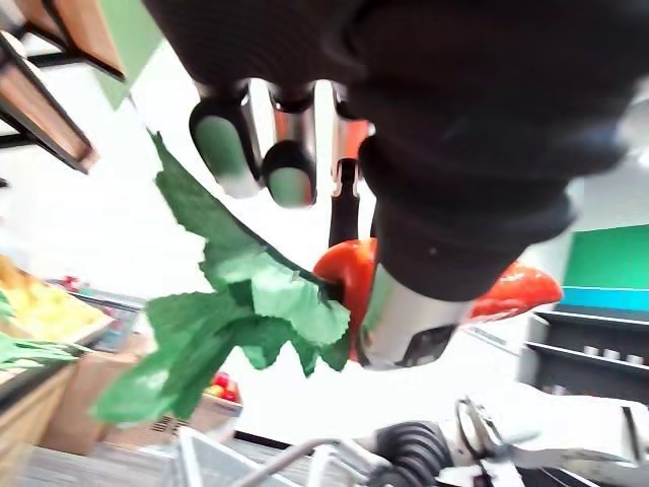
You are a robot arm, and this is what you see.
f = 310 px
Depth estimate for pixel <442, 267>, please.
1) 6.5cm 2) 17.3cm 3) 10.6cm

1) 6.5cm

Depth estimate for pixel <387, 161>, please.
1) 10.2cm 2) 17.1cm 3) 3.7cm 4) 6.1cm

4) 6.1cm

Depth estimate for pixel <588, 440>, please.
1) 29.9cm 2) 12.2cm 3) 19.0cm

1) 29.9cm

Depth estimate for pixel <211, 49>, please.
1) 6.6cm 2) 1.6cm 3) 3.2cm

1) 6.6cm

Depth estimate for pixel <349, 355>, please.
1) 10.6cm 2) 6.5cm

1) 10.6cm

Depth estimate for pixel <631, 440>, please.
1) 29.1cm 2) 15.4cm 3) 55.0cm

1) 29.1cm

Compute the norm of the vector from pixel <442, 267> to pixel <349, 355>.
1) 8.7cm 2) 13.7cm 3) 3.5cm 4) 5.5cm

4) 5.5cm

